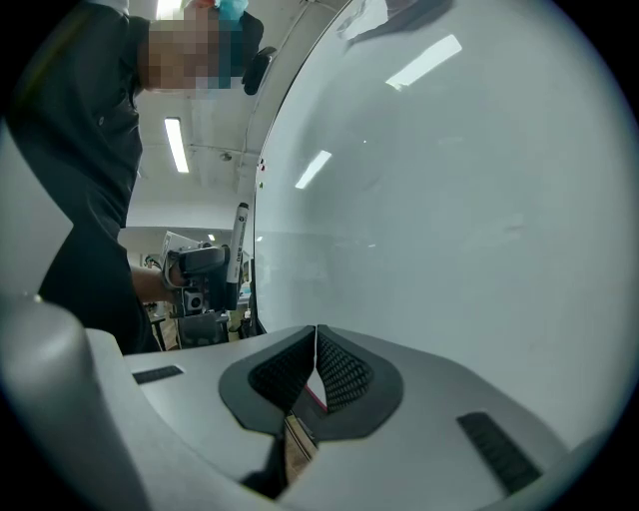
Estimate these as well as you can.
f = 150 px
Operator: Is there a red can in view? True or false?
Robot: False.
